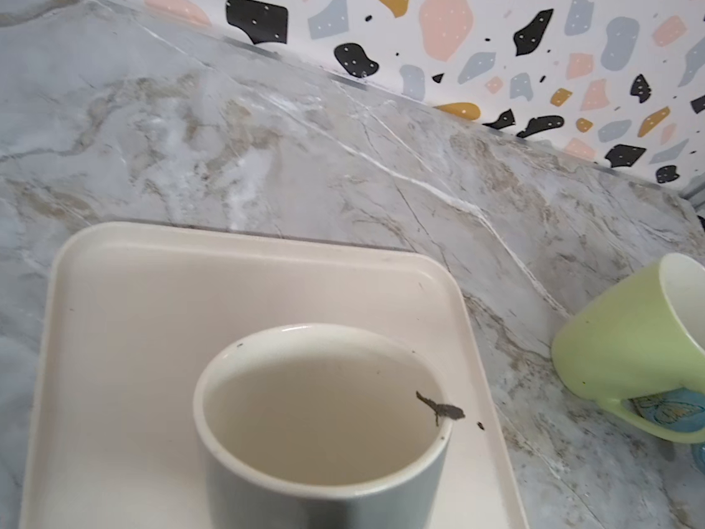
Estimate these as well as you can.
Pixel column 641, row 329 lies at roughly 283 mm from the camera.
Pixel column 590, row 90 has a depth from the camera of 505 mm.
The actual distance between pixel column 633, row 162 and pixel column 590, row 90 is close to 161 mm.
The vector from pixel column 571, row 333 to pixel column 117, row 273 has a length of 329 mm.
The distance from the camera to pixel column 261, row 241 is 275 mm.
Pixel column 117, row 273 is at a depth of 233 mm.
The actual distance between pixel column 163, row 268 and pixel column 641, row 329 is close to 310 mm.
Weighing pixel column 571, row 333 against pixel column 633, row 162 for camera distance, the nearer is pixel column 571, row 333.
